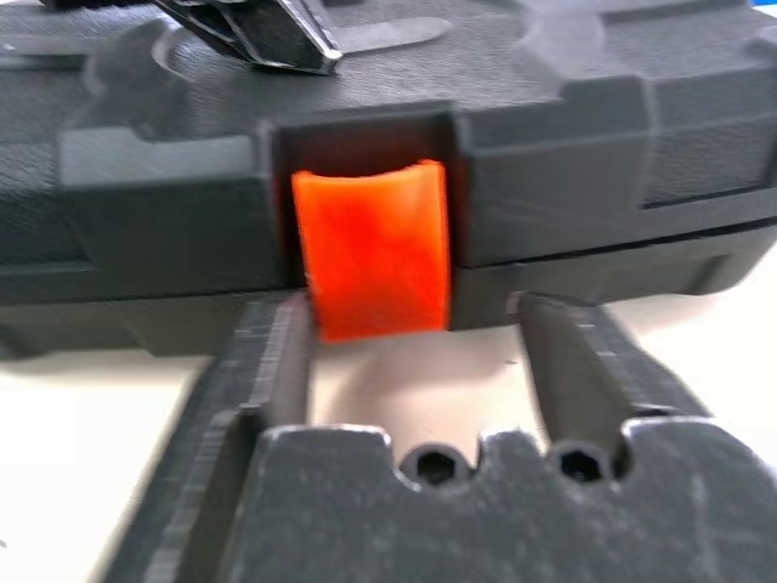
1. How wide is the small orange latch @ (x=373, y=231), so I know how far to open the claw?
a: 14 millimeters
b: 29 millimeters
b
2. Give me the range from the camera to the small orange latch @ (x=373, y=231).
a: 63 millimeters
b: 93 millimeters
b
